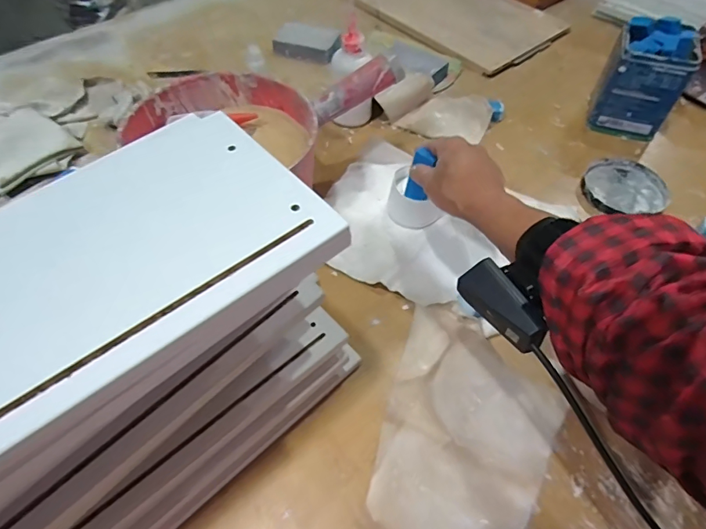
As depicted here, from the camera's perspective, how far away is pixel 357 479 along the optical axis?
0.359 m

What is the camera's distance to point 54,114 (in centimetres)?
60.3

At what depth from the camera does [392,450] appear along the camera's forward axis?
362 millimetres

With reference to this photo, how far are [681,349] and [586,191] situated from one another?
382 mm

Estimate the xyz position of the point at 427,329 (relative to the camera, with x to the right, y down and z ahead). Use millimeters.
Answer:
(71, 62, 416)

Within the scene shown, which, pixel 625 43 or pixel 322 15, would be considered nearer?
pixel 625 43

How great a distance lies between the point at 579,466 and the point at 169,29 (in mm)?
899

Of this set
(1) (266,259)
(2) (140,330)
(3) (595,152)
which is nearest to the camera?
(2) (140,330)

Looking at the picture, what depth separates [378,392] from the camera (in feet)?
1.323

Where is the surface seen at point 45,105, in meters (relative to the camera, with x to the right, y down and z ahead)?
(-0.430, -0.222, 0.608)

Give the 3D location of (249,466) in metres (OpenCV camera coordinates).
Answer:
(-0.087, 0.170, 0.367)

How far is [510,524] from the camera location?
33.2cm

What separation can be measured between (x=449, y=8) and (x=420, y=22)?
0.075 m

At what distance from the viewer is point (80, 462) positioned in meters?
0.248

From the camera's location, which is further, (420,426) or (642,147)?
(642,147)

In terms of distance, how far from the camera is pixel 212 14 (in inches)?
32.30

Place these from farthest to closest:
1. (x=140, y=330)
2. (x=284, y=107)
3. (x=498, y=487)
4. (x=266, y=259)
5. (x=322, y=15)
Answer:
(x=322, y=15) > (x=284, y=107) > (x=498, y=487) > (x=266, y=259) > (x=140, y=330)

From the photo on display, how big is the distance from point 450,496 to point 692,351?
21.5cm

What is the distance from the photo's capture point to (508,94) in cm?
67.4

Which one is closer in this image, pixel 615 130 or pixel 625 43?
pixel 625 43

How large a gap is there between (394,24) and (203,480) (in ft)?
2.519

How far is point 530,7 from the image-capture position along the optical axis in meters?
0.799

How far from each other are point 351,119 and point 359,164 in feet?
0.303
